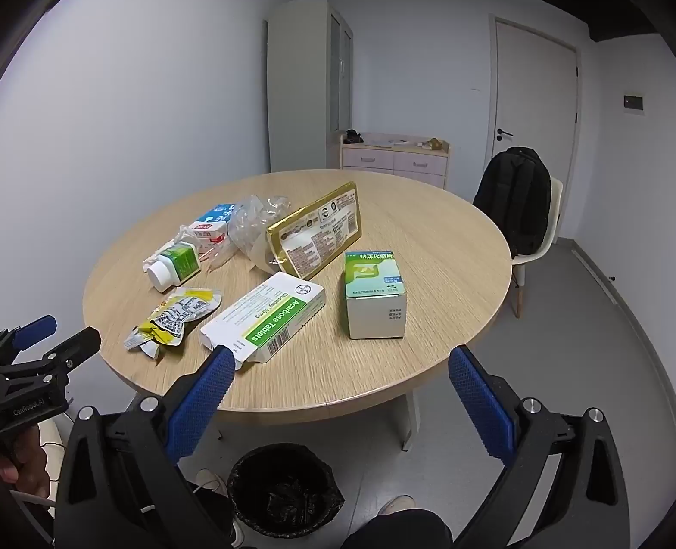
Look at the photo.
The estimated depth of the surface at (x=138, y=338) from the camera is 195 mm.
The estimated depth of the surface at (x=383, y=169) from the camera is 1776 mm.
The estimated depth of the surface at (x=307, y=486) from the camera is 616 mm.
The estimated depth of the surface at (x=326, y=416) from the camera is 177 mm.
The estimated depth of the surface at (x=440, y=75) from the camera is 1635 mm.
